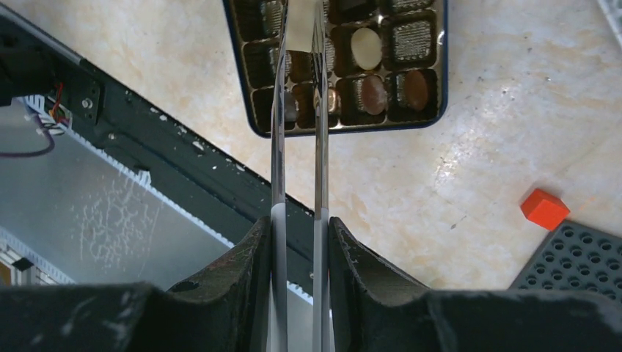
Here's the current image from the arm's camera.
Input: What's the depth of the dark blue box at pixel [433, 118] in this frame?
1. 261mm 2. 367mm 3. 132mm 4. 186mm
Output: 1
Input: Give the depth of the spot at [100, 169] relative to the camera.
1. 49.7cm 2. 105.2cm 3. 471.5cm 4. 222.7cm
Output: 1
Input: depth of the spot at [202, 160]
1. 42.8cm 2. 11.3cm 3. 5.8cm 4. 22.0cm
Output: 1
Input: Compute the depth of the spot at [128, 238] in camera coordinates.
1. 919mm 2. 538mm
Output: 2
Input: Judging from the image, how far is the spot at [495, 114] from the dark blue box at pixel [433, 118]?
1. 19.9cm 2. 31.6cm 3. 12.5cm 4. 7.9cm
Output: 4
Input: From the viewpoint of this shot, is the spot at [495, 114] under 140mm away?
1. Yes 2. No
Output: 2
